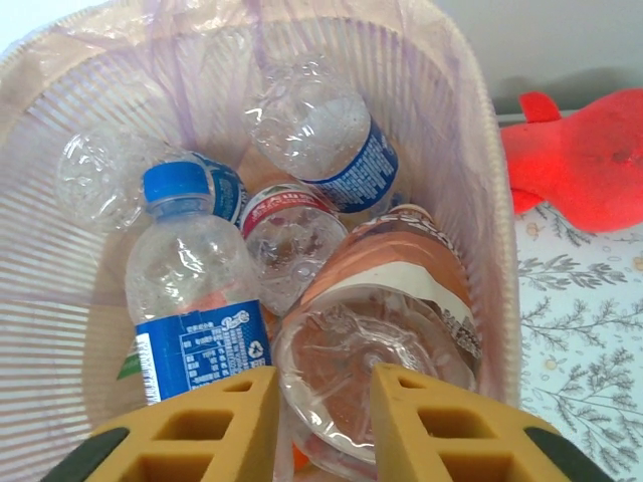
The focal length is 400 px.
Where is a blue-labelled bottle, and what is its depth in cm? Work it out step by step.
Position in the image: (191, 278)
Endpoints: (126, 289), (252, 264)
Span in the image = √((252 − 126)² + (289 − 264)²) = 128 px
Real span ≈ 5.5 cm
Depth = focal length × real span ÷ span in the image = 400 × 5.5 ÷ 128 = 17.2 cm
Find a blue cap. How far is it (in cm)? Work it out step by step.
Position in the image: (182, 178)
Endpoints: (144, 184), (205, 176)
Span in the image = √((205 − 144)² + (184 − 176)²) = 62 px
Real span ≈ 2.8 cm
Depth = focal length × real span ÷ span in the image = 400 × 2.8 ÷ 62 = 18.1 cm
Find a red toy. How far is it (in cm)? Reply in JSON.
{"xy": [579, 161], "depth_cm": 34.7}
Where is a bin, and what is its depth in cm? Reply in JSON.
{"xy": [168, 69], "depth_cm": 22.6}
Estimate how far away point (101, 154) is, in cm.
25.9
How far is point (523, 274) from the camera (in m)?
0.399
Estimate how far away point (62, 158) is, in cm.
23.9
